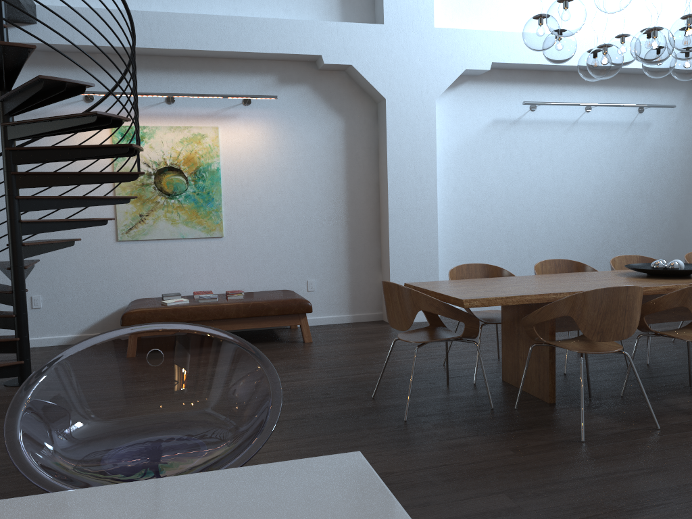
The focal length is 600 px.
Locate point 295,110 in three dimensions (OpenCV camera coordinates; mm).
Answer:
(-565, -1672, 6725)

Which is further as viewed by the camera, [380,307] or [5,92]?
[380,307]

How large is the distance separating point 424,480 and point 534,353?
1.55 metres

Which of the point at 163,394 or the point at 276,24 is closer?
the point at 163,394

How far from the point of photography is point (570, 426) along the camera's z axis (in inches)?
137

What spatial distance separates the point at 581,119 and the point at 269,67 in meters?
4.03

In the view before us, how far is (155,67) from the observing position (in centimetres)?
631

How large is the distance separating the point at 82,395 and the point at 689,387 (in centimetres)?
415

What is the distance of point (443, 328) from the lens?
4195 mm

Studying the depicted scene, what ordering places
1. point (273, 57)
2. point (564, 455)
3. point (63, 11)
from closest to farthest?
1. point (564, 455)
2. point (63, 11)
3. point (273, 57)

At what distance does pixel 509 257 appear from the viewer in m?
7.55

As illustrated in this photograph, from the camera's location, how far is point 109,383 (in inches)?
53.6

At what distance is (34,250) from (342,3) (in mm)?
4225

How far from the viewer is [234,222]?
21.7ft

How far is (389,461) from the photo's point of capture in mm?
3057

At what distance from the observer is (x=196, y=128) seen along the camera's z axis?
6.45 metres

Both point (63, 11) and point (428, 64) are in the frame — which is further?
point (428, 64)

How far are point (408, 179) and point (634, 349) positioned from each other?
3.44 m

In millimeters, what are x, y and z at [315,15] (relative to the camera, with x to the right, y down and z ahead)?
(-337, -2738, 6717)

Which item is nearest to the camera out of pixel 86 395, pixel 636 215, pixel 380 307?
pixel 86 395

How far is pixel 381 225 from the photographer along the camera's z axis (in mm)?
7038

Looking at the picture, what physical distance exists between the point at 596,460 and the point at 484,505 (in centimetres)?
78

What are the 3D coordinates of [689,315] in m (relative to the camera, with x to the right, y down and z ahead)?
(2.57, 0.42, 4.49)
